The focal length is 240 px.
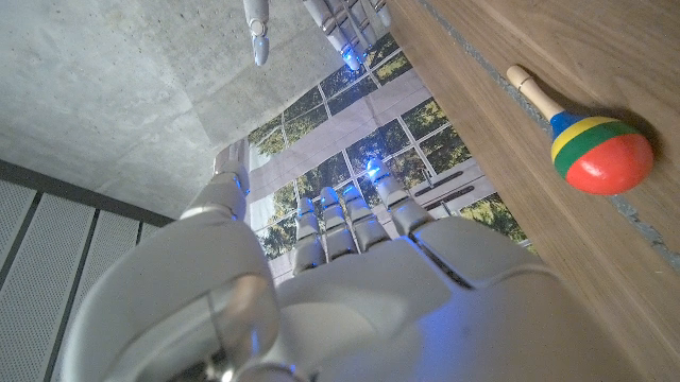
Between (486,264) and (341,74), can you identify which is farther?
(341,74)

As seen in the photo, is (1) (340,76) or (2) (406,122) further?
(1) (340,76)

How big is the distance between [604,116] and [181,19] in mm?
1008

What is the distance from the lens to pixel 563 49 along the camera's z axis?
23.9 cm

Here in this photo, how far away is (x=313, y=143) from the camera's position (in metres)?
0.850

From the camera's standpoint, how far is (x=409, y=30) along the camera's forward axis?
0.651m

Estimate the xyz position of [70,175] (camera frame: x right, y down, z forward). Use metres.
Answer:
(-1.208, -0.088, 1.090)

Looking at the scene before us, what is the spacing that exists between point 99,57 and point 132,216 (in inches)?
31.02

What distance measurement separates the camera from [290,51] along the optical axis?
87.3cm

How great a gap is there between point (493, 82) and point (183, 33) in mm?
904

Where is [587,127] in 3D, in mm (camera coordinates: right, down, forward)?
(220, -55, 208)

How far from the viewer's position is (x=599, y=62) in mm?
211

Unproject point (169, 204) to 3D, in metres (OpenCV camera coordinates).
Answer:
(-0.948, 0.041, 1.364)

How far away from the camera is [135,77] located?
2.768 feet

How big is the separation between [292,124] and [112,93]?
653mm

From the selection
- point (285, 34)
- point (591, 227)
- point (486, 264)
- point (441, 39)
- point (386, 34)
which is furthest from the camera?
point (386, 34)

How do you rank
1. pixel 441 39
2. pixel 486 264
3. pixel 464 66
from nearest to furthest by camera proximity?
pixel 486 264, pixel 464 66, pixel 441 39

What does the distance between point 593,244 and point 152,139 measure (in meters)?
1.372

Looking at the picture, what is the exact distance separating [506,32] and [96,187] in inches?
64.39

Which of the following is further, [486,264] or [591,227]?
[591,227]

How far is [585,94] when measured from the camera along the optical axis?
0.774 ft

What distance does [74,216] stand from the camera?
42.33 inches

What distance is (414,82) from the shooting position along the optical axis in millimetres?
762
